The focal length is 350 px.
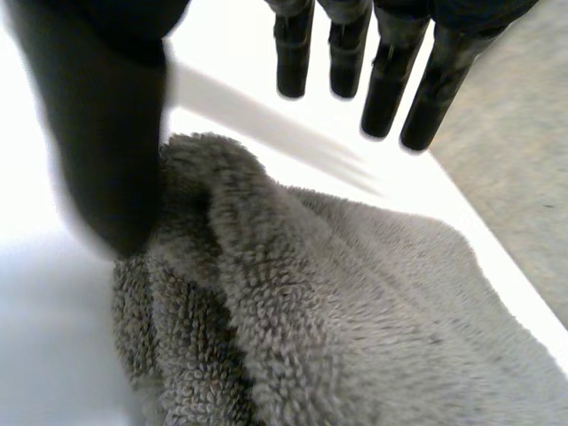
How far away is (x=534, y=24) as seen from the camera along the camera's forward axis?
696 mm

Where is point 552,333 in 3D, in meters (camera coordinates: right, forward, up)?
(0.372, 0.475, -0.169)

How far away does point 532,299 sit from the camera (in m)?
0.53

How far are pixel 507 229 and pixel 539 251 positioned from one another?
65 millimetres

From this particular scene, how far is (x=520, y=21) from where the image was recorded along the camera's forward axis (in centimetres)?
72.0

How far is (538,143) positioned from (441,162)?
18.5 centimetres

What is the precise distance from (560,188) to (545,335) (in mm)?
282

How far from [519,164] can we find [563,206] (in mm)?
109

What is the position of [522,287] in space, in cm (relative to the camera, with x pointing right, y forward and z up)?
(37.3, 53.5, -11.9)

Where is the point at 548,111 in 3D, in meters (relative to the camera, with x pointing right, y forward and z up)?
(0.492, 0.637, 0.182)

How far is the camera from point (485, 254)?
0.52 metres

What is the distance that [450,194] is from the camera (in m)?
0.64

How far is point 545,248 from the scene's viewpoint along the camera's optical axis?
1.926 ft

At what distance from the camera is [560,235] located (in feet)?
1.89

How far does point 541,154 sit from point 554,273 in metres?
0.21

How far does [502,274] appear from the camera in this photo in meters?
0.51

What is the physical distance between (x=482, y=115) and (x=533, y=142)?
125 mm

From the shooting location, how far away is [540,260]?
23.16 inches
